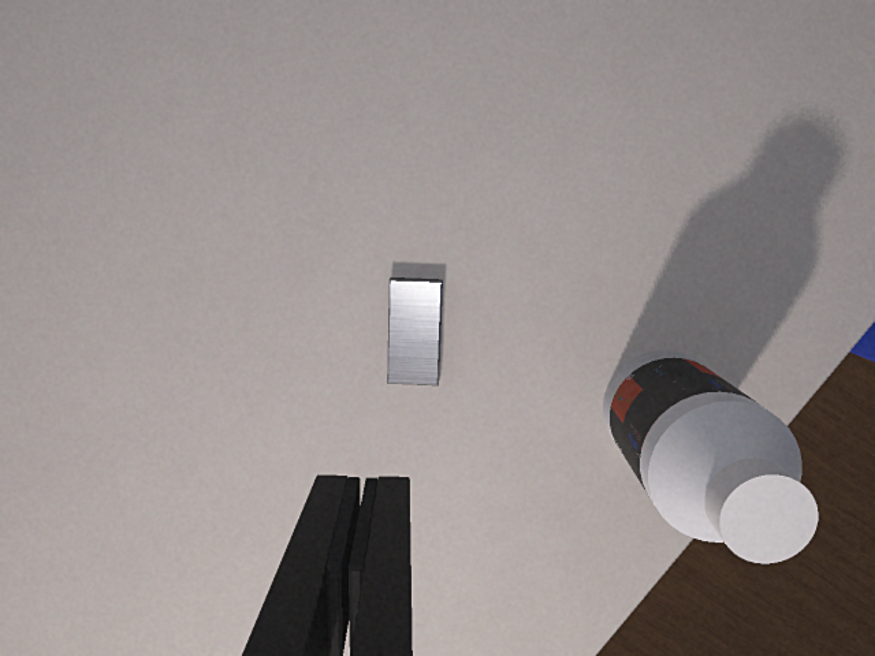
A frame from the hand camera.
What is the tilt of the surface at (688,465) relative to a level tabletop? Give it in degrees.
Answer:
57
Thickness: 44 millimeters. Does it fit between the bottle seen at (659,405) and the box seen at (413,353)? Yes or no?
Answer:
Yes
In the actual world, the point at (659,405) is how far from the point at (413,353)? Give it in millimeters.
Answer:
112
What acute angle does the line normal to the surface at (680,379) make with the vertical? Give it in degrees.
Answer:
90
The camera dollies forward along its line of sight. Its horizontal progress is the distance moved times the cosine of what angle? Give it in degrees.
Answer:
79
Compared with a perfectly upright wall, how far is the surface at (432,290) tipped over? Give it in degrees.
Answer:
89
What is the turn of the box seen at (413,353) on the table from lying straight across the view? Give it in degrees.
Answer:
88
